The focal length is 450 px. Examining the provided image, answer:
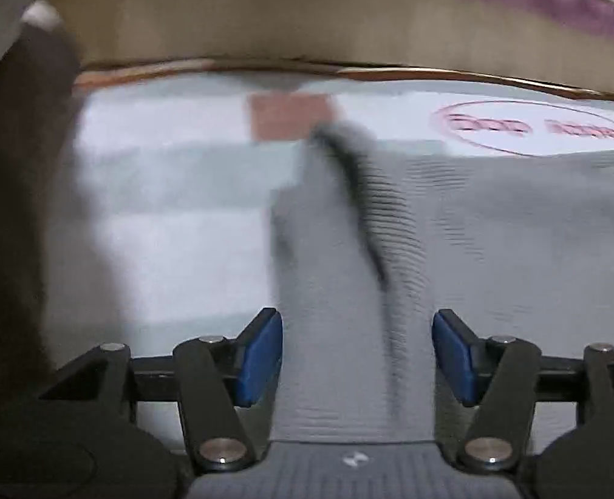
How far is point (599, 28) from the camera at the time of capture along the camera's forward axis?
1.292ft

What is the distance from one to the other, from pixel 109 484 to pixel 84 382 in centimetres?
3.7

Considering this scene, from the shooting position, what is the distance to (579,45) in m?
0.413

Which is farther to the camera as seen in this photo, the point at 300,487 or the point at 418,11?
the point at 418,11

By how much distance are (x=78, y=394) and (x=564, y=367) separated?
10.4 cm

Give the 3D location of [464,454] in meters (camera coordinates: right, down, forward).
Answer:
(0.023, 0.032, 0.061)

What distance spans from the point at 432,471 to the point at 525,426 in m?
0.019

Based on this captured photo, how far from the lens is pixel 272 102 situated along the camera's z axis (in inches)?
13.77

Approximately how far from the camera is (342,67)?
0.379 meters

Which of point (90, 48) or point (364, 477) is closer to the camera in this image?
point (364, 477)

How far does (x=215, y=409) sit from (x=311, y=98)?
32.2 cm

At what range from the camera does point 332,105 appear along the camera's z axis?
35.5 cm

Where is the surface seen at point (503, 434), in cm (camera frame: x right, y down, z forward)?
(3.1, 3.1, 6.4)

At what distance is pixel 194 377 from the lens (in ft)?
0.286

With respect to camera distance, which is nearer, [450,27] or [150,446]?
[150,446]

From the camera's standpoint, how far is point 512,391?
0.076 meters

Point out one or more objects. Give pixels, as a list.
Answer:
- printed floor mat (178, 203)
- grey knit garment (531, 275)

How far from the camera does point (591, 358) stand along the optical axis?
81 millimetres
